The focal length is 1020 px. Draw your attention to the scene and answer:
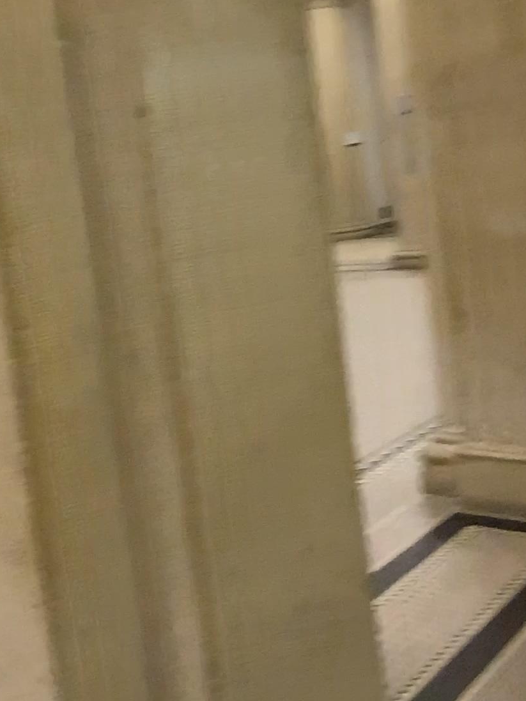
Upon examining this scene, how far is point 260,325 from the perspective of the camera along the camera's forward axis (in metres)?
1.93

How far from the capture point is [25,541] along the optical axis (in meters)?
1.76

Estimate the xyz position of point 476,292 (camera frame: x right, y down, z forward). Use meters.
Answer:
(0.84, -0.23, 4.04)

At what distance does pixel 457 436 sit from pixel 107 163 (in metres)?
2.87

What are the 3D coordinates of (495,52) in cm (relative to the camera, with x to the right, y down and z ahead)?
(87, -112, 378)

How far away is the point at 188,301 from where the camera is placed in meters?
1.77

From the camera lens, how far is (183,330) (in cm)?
176

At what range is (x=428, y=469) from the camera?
4.39m

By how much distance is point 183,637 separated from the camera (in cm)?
184

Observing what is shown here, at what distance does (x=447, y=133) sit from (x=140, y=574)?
2634mm

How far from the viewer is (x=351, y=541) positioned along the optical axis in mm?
2209

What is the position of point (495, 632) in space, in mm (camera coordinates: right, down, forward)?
(702, 849, 3185)

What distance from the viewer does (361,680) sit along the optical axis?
2.21m

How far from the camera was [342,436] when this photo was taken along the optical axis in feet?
7.12
